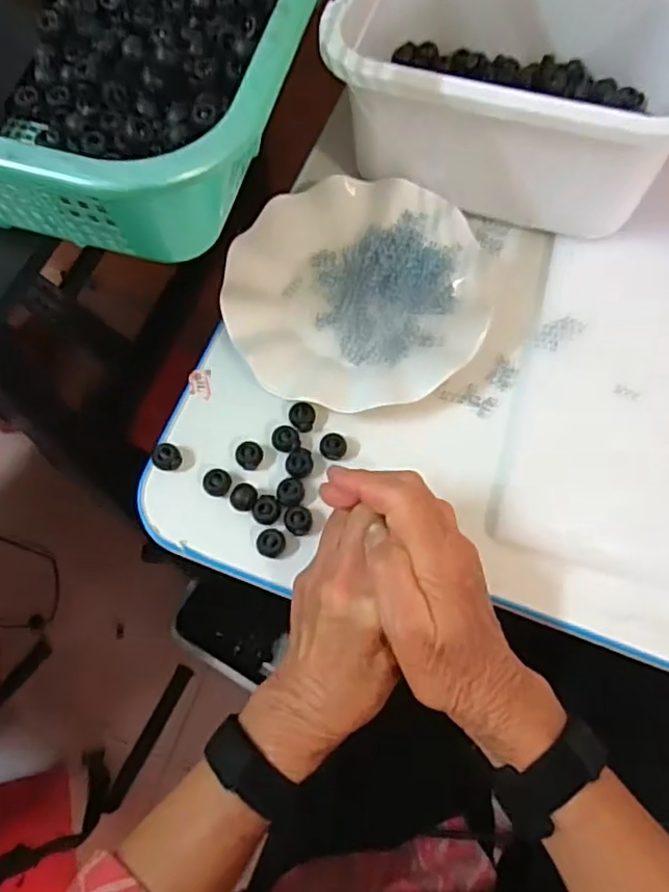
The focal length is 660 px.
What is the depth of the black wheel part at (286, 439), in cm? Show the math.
Edge pixels: (271, 440), (300, 440)
True span ≈ 1.9 cm
Apparent span = 300 − 271 = 29 px
Depth = focal length × true span ÷ apparent span = 660 × 1.9 ÷ 29 = 43.2 cm
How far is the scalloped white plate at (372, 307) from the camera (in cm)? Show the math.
Edge pixels: (219, 297), (491, 297)
True span ≈ 19.0 cm
Apparent span = 491 − 219 = 272 px
Depth = focal length × true span ÷ apparent span = 660 × 19.0 ÷ 272 = 46.1 cm
